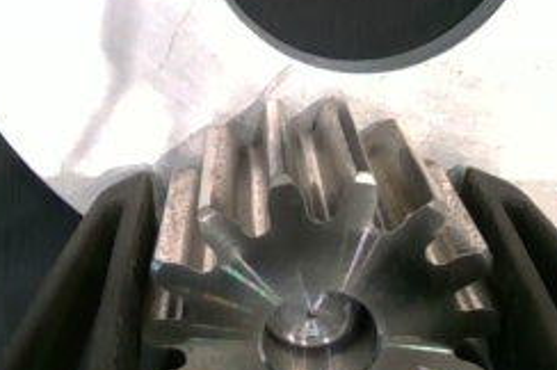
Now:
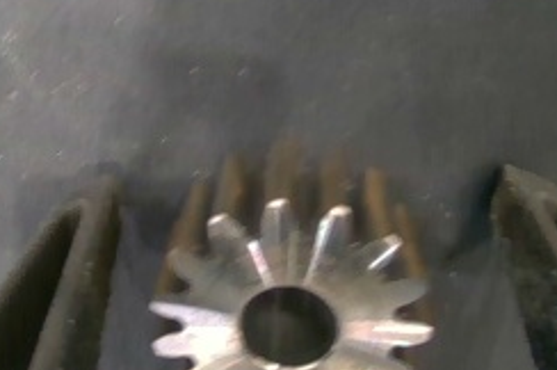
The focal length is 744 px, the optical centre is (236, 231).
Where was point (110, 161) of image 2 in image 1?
out of view
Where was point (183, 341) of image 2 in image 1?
out of view
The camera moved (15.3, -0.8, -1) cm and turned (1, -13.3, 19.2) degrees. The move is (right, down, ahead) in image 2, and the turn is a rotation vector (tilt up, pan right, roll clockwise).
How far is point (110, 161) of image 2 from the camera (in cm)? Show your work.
Match in image 1: out of view, so can't triangulate
Depth ≈ 12.7 cm
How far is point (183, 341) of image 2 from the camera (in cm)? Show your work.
Match in image 1: out of view, so can't triangulate
Depth ≈ 11.2 cm
